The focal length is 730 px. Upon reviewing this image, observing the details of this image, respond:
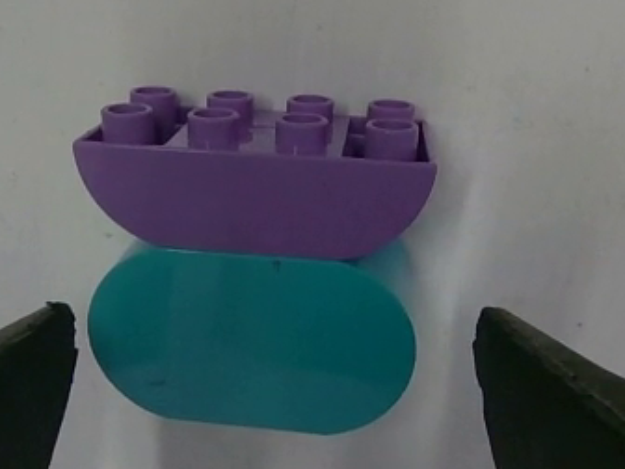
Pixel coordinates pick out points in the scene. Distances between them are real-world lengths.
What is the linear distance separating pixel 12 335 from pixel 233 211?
44 mm

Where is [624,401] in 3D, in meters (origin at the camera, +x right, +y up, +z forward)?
(0.040, -0.021, 0.095)

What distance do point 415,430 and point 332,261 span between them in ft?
0.227

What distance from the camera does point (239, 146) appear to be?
0.427 feet

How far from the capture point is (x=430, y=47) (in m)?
0.145

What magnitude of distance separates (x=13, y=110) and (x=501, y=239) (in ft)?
0.360

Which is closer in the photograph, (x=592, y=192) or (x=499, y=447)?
(x=499, y=447)

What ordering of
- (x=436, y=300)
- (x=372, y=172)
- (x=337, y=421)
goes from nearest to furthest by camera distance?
(x=372, y=172), (x=337, y=421), (x=436, y=300)

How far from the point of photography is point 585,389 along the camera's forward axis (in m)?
0.098

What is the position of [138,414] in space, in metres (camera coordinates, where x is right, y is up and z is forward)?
(-0.045, -0.046, 0.187)

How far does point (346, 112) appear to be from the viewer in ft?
0.497

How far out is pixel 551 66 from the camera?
0.473ft

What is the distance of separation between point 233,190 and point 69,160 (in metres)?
0.054

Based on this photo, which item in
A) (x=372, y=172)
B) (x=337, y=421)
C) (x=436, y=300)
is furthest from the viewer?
(x=436, y=300)

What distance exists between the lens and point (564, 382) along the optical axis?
10.2 cm

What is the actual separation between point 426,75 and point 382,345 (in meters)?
0.055

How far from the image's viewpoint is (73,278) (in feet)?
0.568

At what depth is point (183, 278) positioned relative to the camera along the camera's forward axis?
0.441 ft

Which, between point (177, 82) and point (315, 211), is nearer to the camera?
point (315, 211)

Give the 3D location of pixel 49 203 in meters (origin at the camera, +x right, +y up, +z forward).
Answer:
(-0.060, 0.007, 0.166)

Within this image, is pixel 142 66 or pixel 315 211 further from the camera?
pixel 142 66

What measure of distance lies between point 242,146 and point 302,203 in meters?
0.015

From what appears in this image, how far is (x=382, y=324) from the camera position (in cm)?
13.3
